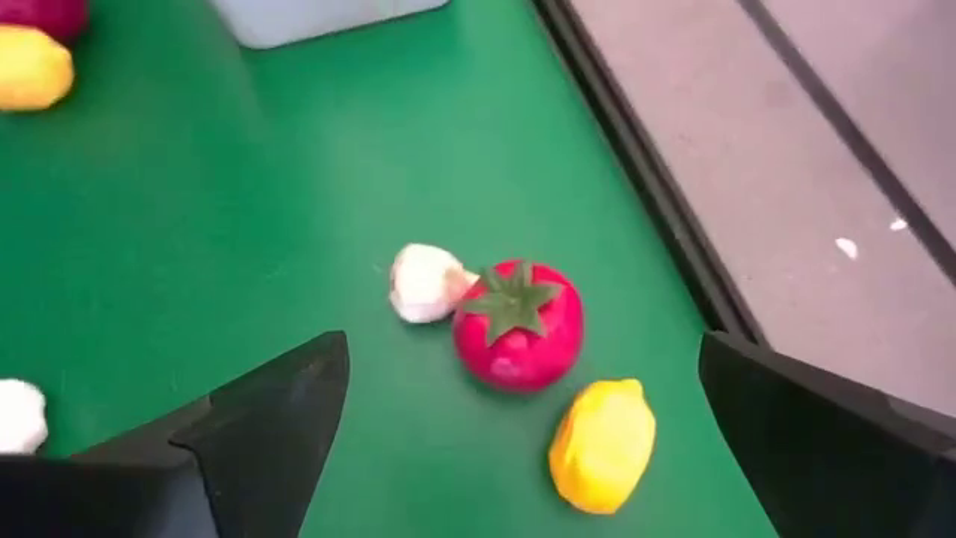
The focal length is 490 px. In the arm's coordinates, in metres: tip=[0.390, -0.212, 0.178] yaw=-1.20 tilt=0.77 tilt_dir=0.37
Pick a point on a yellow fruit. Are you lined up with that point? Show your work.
Yellow fruit: pixel (601, 446)
Spot straight below the gripper: (493, 432)
Error right in the image ~ 0.050 m
Error up in the image ~ -0.010 m
Image right, in the arm's axes = (cos(yaw), sin(yaw)) = (cos(-1.20), sin(-1.20)) = (0.362, -0.932)
Image up, in the arm's axes = (-sin(yaw), cos(yaw)) = (0.932, 0.362)
Move = error right * image right + error up * image up = 0.050 * (0.362, -0.932) + (-0.010) * (0.932, 0.362) = (0.009, -0.050) m
Goal = tip + move = (0.390, -0.212) + (0.009, -0.050) = (0.399, -0.262) m
Length of the move = sqrt(0.009**2 + (-0.050)**2) = 0.051 m
Lined up (within 0.02 m)? 0.051 >= 0.02, so no
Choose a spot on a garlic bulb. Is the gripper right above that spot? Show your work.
Garlic bulb: pixel (426, 284)
Spot straight below the gripper: (493, 432)
Error right in the image ~ -0.037 m
Error up in the image ~ 0.072 m
Image right, in the arm's axes = (cos(yaw), sin(yaw)) = (cos(-1.20), sin(-1.20)) = (0.362, -0.932)
Image up, in the arm's axes = (-sin(yaw), cos(yaw)) = (0.932, 0.362)
Move = error right * image right + error up * image up = -0.037 * (0.362, -0.932) + 0.072 * (0.932, 0.362) = (0.054, 0.061) m
Goal = tip + move = (0.390, -0.212) + (0.054, 0.061) = (0.444, -0.151) m
Length of the move = sqrt(0.054**2 + 0.061**2) = 0.081 m
Lined up (within 0.02 m)? 0.081 >= 0.02, so no
